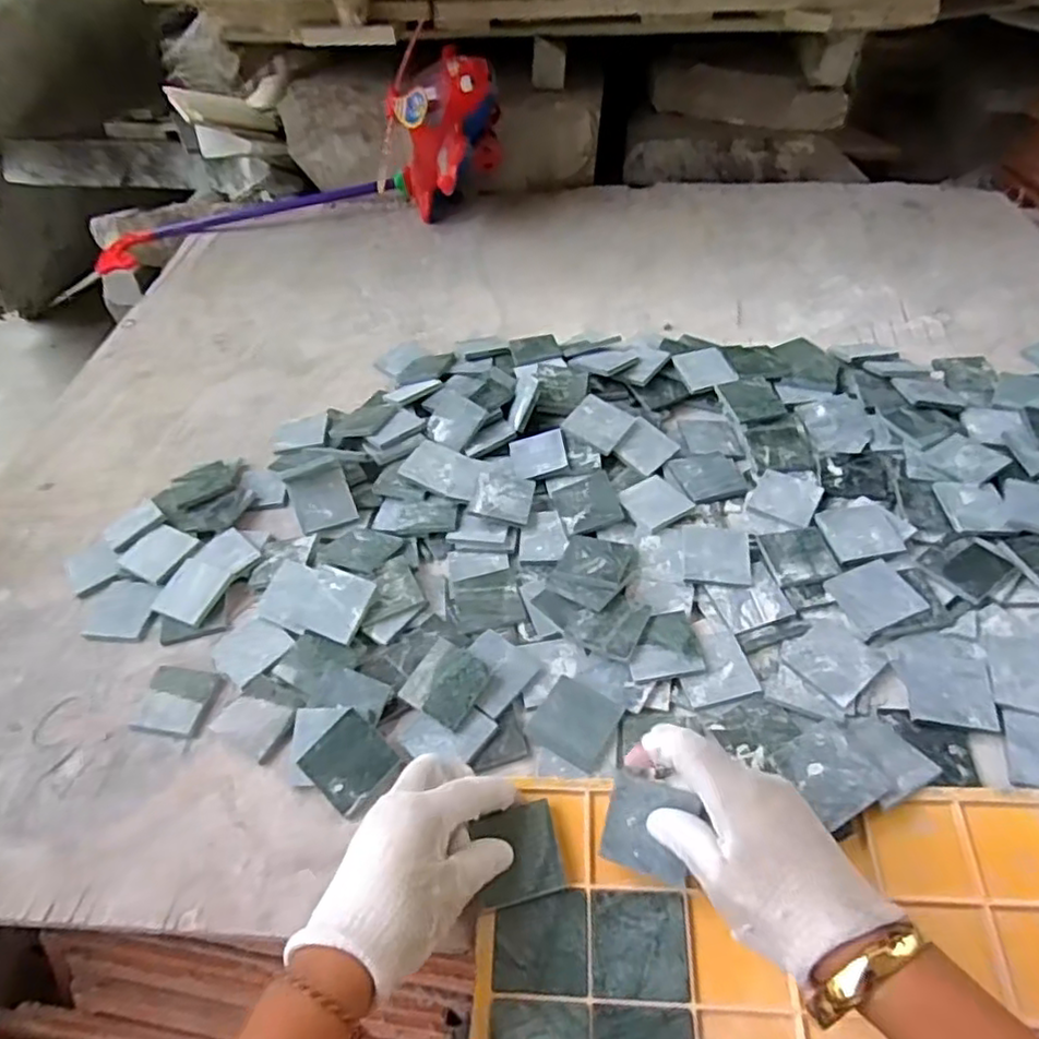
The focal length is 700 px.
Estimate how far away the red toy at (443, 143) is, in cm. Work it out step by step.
Edges: (412, 40), (433, 220)
Real size ~ 22.6 cm
Size in the image = sqrt((433 - 412)**2 + (220 - 40)**2) = 181 px
Depth = focal length * real size / size in the image = 700 * 22.6 / 181 = 87.4 cm
